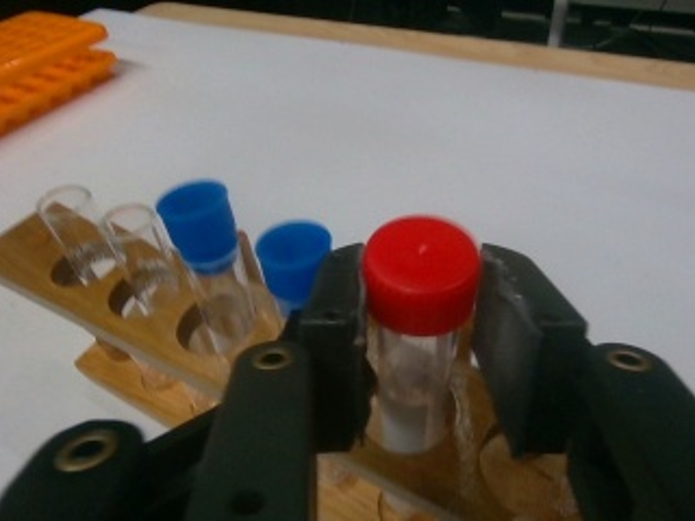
The camera's distance to the wooden rack at 55,278 comes out to 160 millimeters.
The surface at 159,378 has a depth from the camera of 204 millimeters.
Looking through the camera, the surface at 87,159 is about 384 millimeters away.
